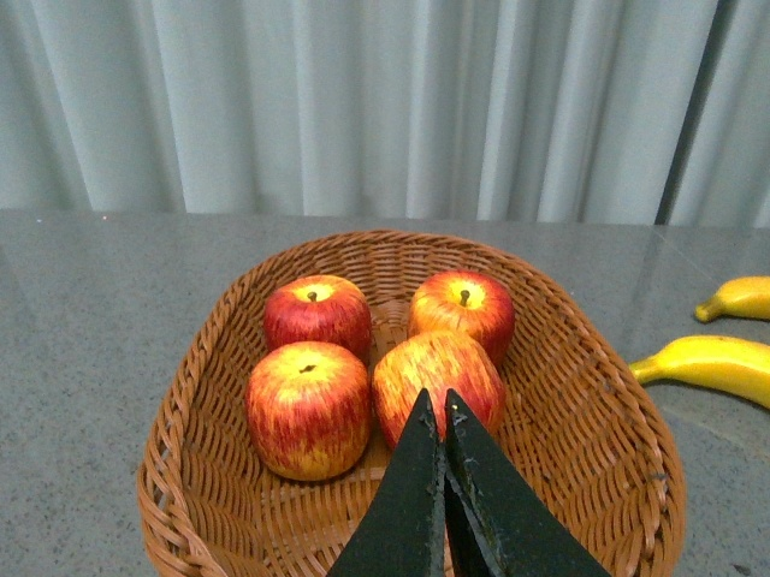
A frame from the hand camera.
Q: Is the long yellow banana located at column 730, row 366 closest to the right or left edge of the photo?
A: right
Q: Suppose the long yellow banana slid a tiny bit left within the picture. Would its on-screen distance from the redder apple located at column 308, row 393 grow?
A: no
